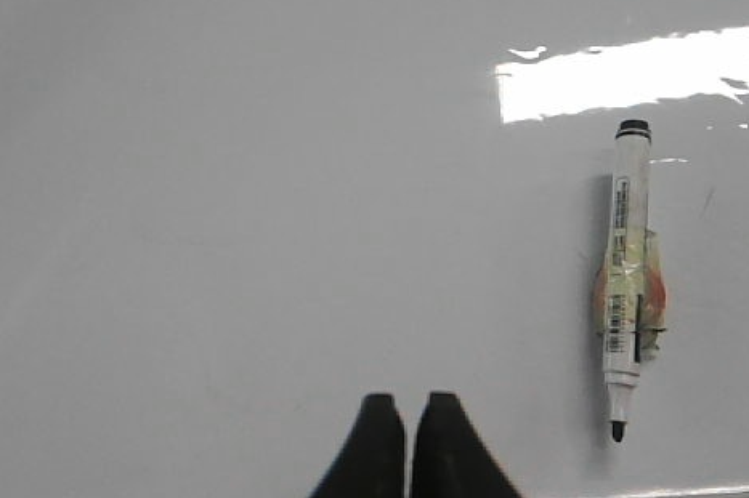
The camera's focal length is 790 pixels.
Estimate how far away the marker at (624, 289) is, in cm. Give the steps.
True span ≈ 13.5 cm
Edge pixels: (619, 441), (630, 121)
Span in pixels = sqrt((630 - 619)^2 + (441 - 121)^2) = 320 px
Distance = focal length * true span / span in pixels = 790 * 13.5 / 320 = 33.3 cm
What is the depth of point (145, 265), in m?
0.365
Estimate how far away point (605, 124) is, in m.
0.379
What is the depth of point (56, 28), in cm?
41.7
